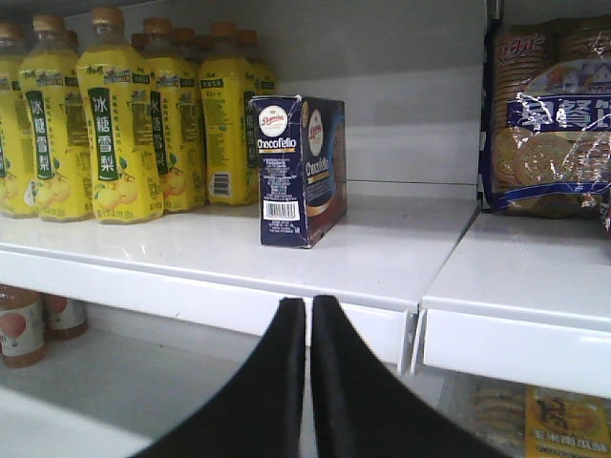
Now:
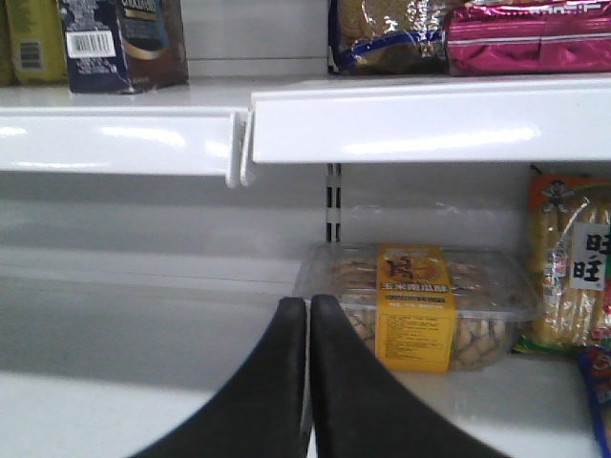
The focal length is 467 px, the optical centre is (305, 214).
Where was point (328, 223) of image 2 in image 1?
hidden
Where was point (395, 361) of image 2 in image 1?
out of view
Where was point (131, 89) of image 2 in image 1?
[309, 245]
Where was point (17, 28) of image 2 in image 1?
[213, 162]
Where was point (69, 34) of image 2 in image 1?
[265, 202]
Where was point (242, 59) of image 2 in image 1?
[394, 183]
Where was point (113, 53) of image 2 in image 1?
[297, 218]
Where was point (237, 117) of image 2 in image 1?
[408, 312]
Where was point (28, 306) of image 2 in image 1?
[188, 382]
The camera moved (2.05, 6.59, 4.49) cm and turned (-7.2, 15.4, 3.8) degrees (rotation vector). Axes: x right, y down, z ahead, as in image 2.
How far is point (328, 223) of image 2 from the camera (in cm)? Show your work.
Match in image 1: hidden, so can't triangulate
Depth ≈ 62.2 cm
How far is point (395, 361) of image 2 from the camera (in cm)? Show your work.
Match in image 1: out of view, so can't triangulate
Depth ≈ 49.2 cm
